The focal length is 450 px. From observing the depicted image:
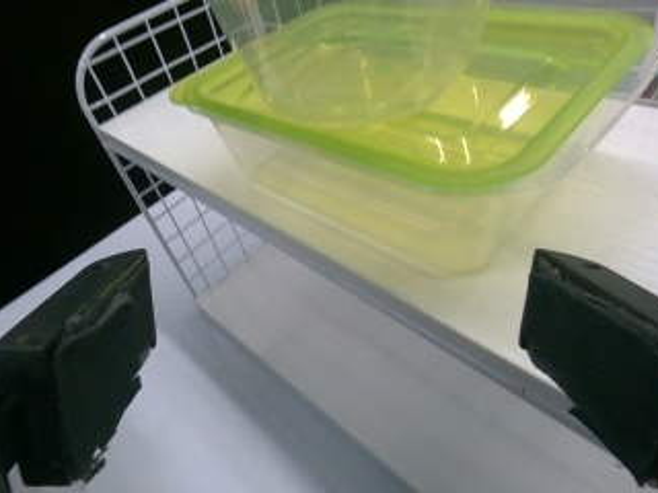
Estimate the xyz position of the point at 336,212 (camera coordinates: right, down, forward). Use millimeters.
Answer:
(3, -14, 187)

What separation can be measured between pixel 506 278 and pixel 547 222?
1.21 inches

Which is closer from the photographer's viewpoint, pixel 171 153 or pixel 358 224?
pixel 358 224

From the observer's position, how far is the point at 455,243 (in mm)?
155

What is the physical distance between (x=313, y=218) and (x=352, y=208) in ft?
0.055

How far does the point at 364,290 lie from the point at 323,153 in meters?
0.055

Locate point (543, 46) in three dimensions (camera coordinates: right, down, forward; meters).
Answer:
(0.081, -0.076, 0.175)

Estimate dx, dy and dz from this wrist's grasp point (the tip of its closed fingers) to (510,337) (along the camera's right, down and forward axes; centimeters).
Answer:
(5.2, 2.0, 2.1)

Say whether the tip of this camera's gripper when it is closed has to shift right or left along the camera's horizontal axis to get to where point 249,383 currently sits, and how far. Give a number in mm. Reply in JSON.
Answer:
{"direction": "left", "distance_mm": 67}

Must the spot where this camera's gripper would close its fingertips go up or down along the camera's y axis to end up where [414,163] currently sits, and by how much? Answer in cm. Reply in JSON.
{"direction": "up", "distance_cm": 2.8}

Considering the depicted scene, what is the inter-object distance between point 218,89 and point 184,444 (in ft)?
0.907

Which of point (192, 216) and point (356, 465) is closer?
point (356, 465)

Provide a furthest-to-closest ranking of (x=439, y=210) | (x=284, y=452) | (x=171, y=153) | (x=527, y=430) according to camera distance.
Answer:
1. (x=284, y=452)
2. (x=527, y=430)
3. (x=171, y=153)
4. (x=439, y=210)

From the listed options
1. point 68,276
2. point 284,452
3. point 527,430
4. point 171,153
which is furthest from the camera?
point 68,276

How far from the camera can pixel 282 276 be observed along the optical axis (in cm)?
42.5

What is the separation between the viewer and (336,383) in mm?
337

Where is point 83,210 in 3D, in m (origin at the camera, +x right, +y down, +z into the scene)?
(-0.358, -0.052, 0.626)

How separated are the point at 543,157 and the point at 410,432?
24.1cm

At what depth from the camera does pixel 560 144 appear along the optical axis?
115mm

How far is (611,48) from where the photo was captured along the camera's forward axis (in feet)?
0.511

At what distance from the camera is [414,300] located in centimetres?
14.9

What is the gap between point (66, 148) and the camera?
574mm

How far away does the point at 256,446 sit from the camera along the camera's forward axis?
0.330 m

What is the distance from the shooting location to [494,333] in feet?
0.445

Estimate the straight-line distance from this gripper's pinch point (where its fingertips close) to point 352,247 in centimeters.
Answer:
6.0

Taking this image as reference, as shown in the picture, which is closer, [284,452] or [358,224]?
[358,224]

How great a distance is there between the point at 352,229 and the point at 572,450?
0.215 meters
